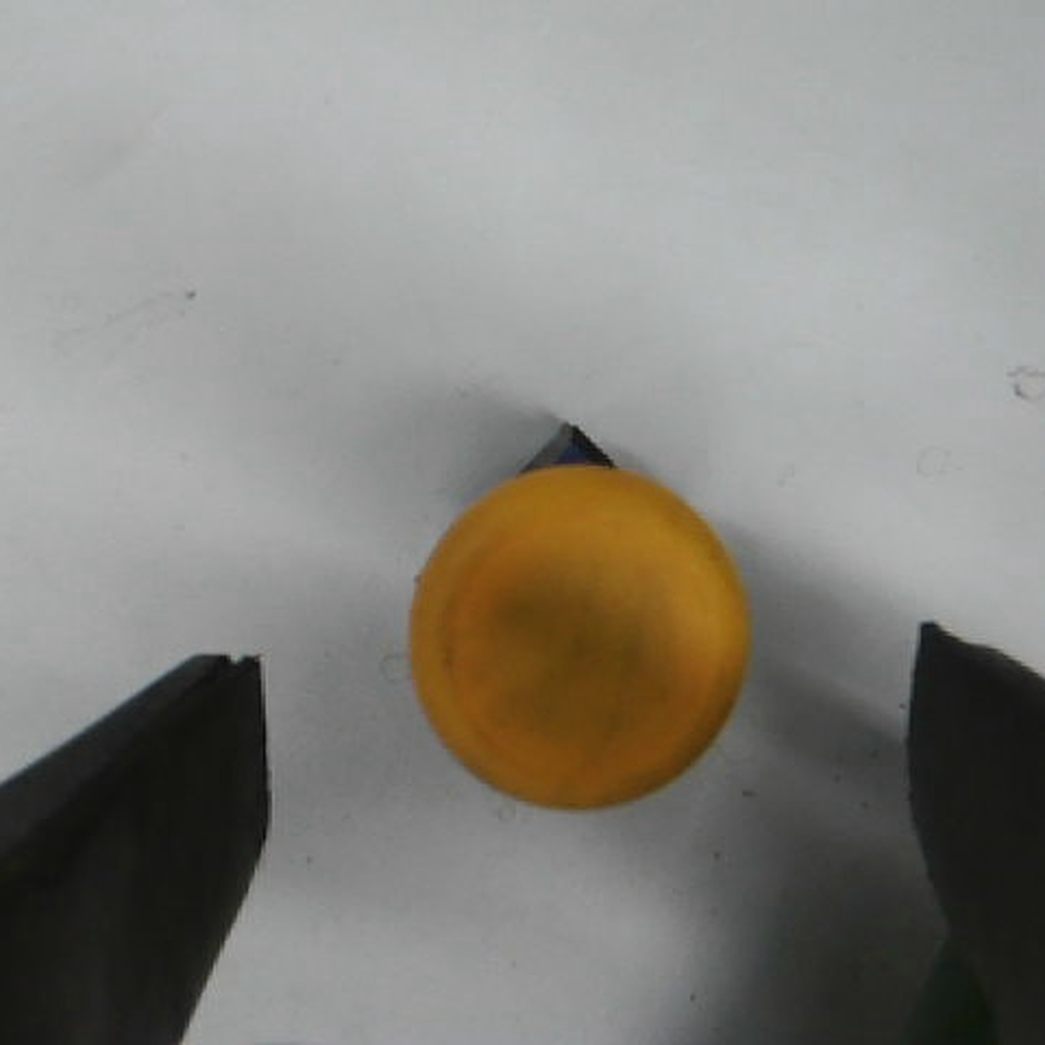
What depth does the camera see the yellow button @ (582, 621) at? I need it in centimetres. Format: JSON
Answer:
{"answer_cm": 11.9}
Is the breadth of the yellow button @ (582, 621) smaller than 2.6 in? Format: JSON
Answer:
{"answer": true}
